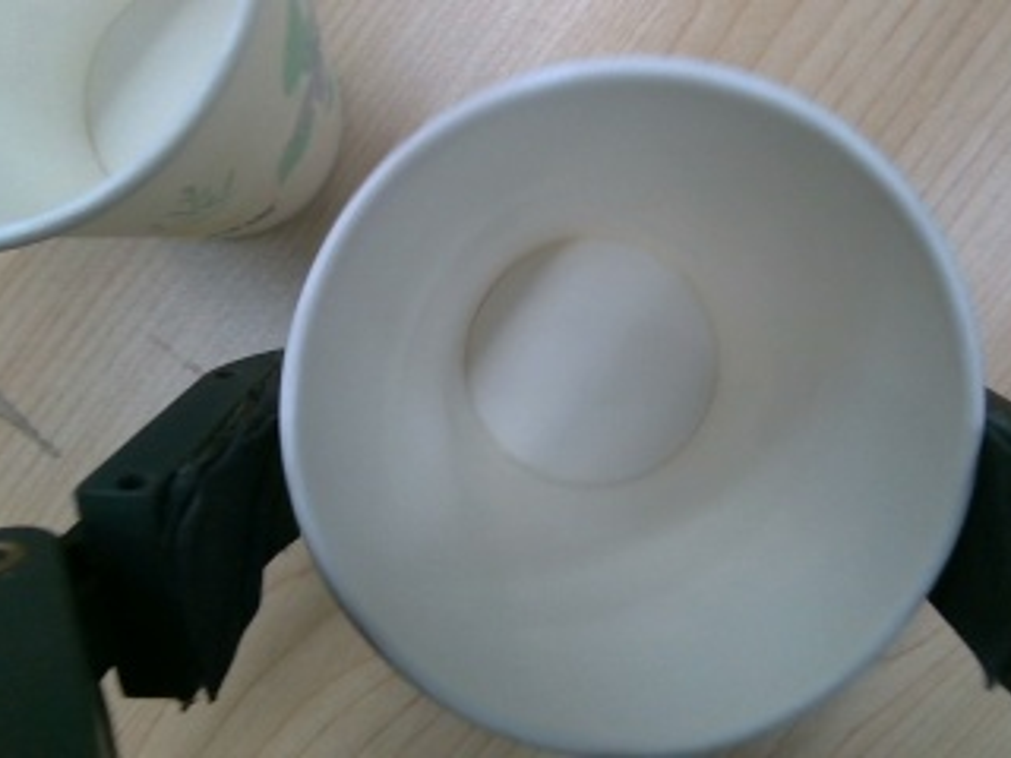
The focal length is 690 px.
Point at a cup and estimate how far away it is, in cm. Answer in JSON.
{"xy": [630, 396], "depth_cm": 15.0}
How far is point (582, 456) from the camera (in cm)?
15.0
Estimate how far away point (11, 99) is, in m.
0.123
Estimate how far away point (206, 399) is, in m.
0.079
